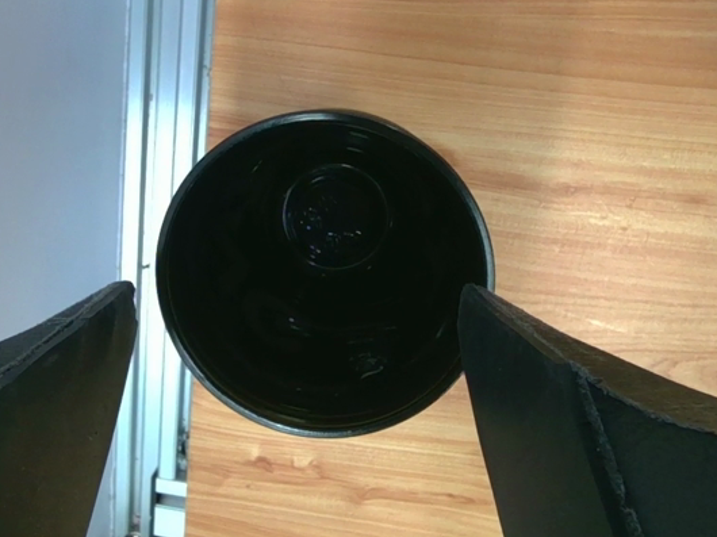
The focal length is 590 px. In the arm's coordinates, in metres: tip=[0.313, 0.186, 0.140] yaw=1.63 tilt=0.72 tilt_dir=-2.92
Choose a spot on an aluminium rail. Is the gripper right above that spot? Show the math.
Aluminium rail: at (168, 61)
Spot straight below the gripper: (338, 221)
Gap right in the picture ≈ -0.099 m
Gap up in the picture ≈ 0.079 m
Picture right, in the arm's axes = (cos(yaw), sin(yaw)) = (cos(1.63), sin(1.63)) = (-0.059, 0.998)
Picture up, in the arm's axes = (-sin(yaw), cos(yaw)) = (-0.998, -0.059)
Move = gap right × picture right + gap up × picture up = -0.099 × (-0.059, 0.998) + 0.079 × (-0.998, -0.059) = (-0.073, -0.103) m
Target = tip + move = (0.313, 0.186) + (-0.073, -0.103) = (0.240, 0.083) m
Length of the move = √((-0.073)² + (-0.103)²) = 0.126 m
Lined up (within 0.02 m)? 0.126 ≥ 0.02, so no
